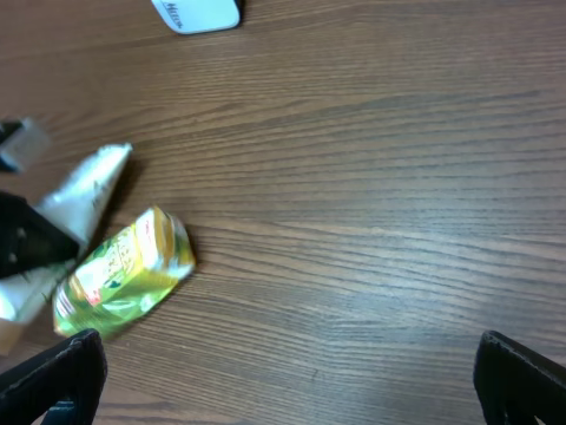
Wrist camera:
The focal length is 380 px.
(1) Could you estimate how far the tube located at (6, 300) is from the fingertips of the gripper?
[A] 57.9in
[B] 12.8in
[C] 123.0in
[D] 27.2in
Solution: [B]
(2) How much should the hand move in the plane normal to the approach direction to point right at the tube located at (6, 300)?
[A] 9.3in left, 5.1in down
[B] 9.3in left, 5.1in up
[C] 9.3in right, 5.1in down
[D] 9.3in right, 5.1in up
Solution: [A]
